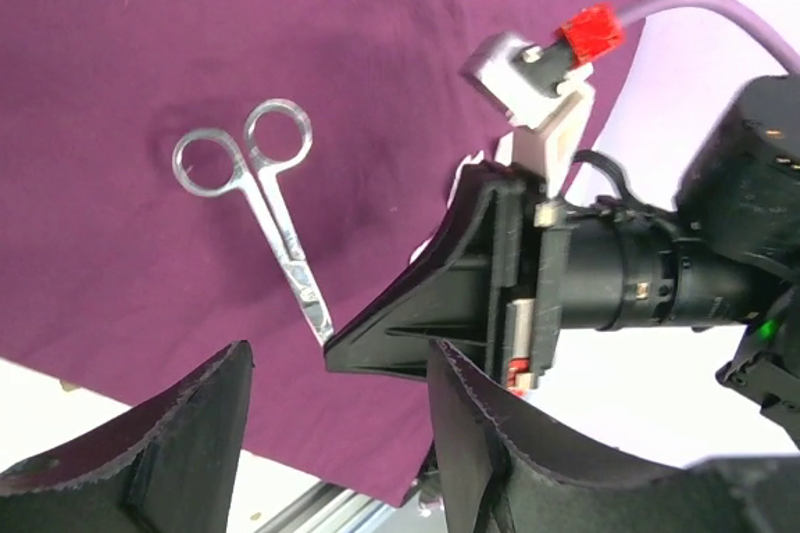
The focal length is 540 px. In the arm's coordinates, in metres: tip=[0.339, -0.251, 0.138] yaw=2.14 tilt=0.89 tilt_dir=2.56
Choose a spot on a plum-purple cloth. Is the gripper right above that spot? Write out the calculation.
Plum-purple cloth: at (81, 42)
Where the gripper would land: (119, 214)
Offset right in the picture ≈ 0.001 m
Offset up in the picture ≈ 0.066 m
Picture right, in the arm's axes = (cos(yaw), sin(yaw)) = (cos(2.14), sin(2.14)) = (-0.539, 0.842)
Picture up, in the arm's axes = (-sin(yaw), cos(yaw)) = (-0.842, -0.539)
Move = offset right · picture right + offset up · picture up = 0.001 · (-0.539, 0.842) + 0.066 · (-0.842, -0.539) = (-0.056, -0.035) m
Target = tip + move = (0.339, -0.251) + (-0.056, -0.035) = (0.283, -0.286) m
Distance to move = √((-0.056)² + (-0.035)²) = 0.066 m
Lined up (within 0.02 m)? 0.066 ≥ 0.02, so no
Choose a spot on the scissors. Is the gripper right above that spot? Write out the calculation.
Scissors: at (264, 196)
Where the gripper would land: (119, 214)
Offset right in the picture ≈ 0.052 m
Offset up in the picture ≈ -0.002 m
Picture right, in the arm's axes = (cos(yaw), sin(yaw)) = (cos(2.14), sin(2.14)) = (-0.539, 0.842)
Picture up, in the arm's axes = (-sin(yaw), cos(yaw)) = (-0.842, -0.539)
Move = offset right · picture right + offset up · picture up = 0.052 · (-0.539, 0.842) + (-0.002) · (-0.842, -0.539) = (-0.026, 0.045) m
Target = tip + move = (0.339, -0.251) + (-0.026, 0.045) = (0.313, -0.206) m
Distance to move = √((-0.026)² + 0.045²) = 0.052 m
Lined up (within 0.02 m)? 0.052 ≥ 0.02, so no
